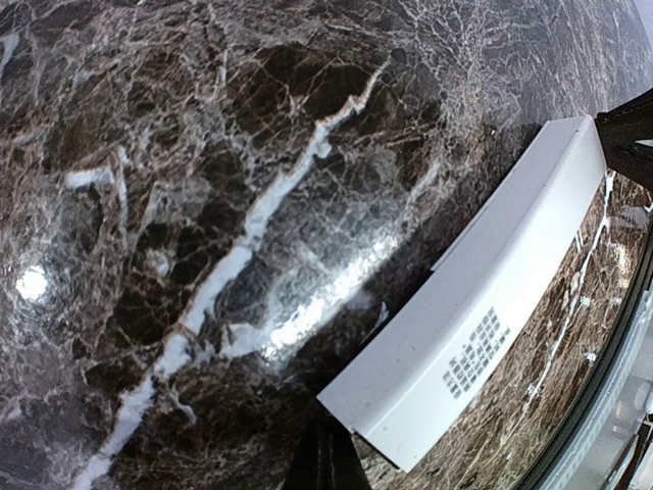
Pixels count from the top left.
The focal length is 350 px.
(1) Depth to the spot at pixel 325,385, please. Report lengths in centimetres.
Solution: 9.5
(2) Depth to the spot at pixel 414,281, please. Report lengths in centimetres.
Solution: 10.4
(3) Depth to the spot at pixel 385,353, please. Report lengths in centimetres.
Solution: 8.4
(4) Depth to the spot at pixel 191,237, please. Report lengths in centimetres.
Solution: 7.6
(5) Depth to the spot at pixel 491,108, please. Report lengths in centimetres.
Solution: 11.5
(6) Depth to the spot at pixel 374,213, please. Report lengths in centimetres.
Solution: 9.6
